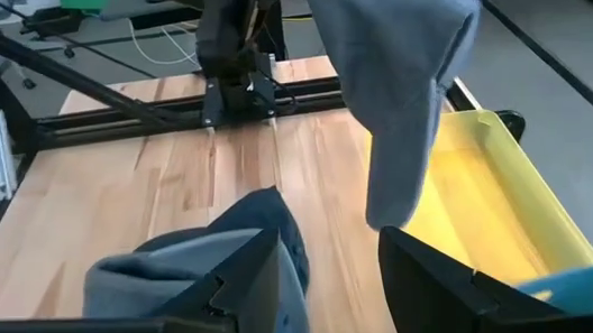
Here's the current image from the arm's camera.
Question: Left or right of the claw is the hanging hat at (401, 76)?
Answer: right

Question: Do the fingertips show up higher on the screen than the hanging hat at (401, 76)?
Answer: no

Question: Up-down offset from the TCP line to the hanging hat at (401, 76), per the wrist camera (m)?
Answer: 0.038 up

